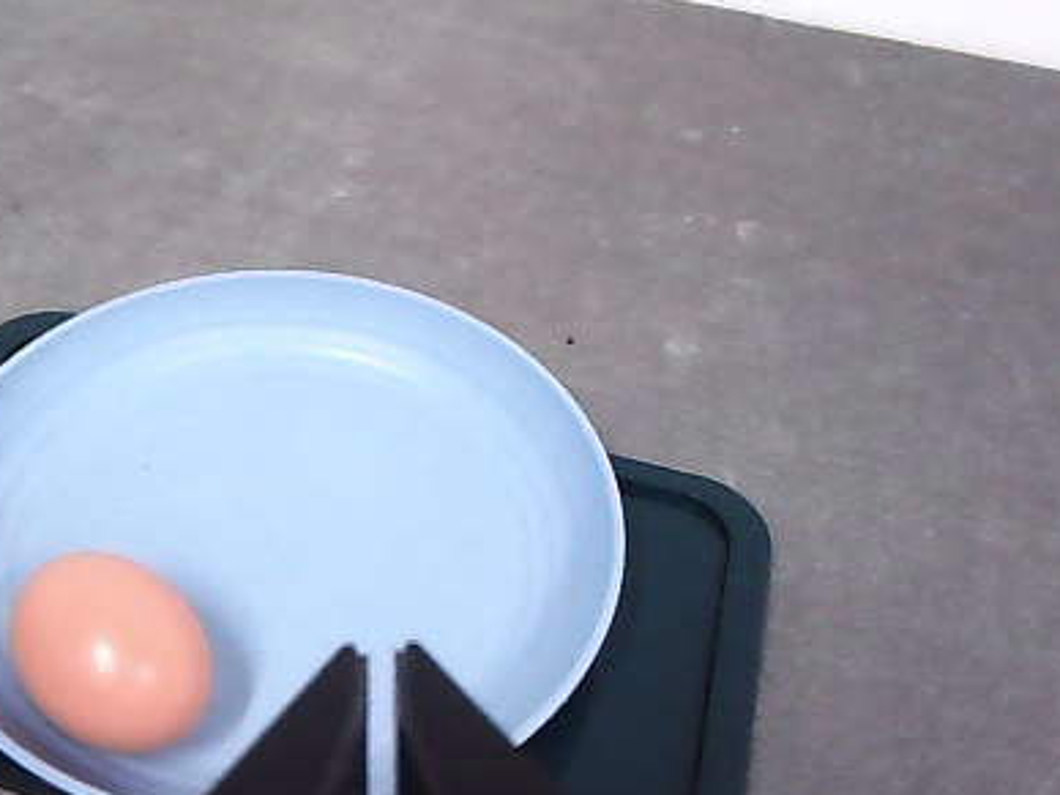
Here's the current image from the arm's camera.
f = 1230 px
Q1. Is the egg more than 3 centimetres wide, edge to edge? Format: JSON
A1. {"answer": true}

Q2. At what distance from the camera does the plate appear (centimetres)? Format: JSON
A2. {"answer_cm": 39.0}

Q3. What is the distance between the camera and the egg (centimetres)? Format: JSON
A3. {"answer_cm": 29.8}

